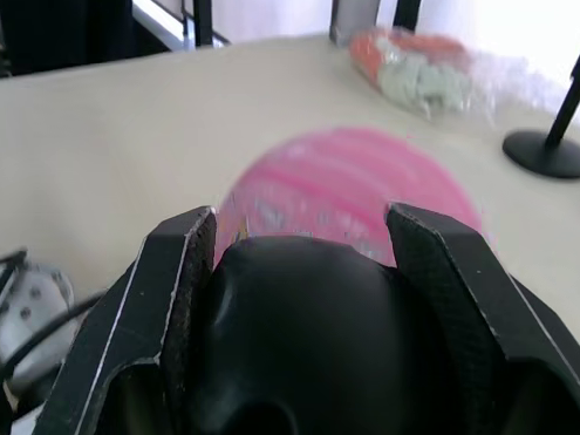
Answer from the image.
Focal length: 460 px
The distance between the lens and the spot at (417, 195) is 25.0 cm.
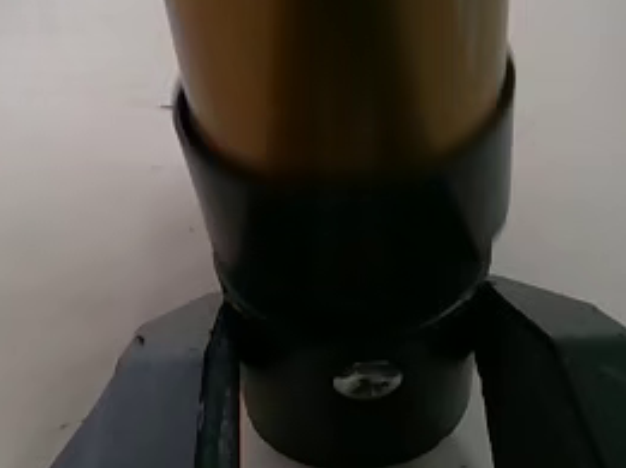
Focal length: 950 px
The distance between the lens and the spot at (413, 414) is 9.6 cm.
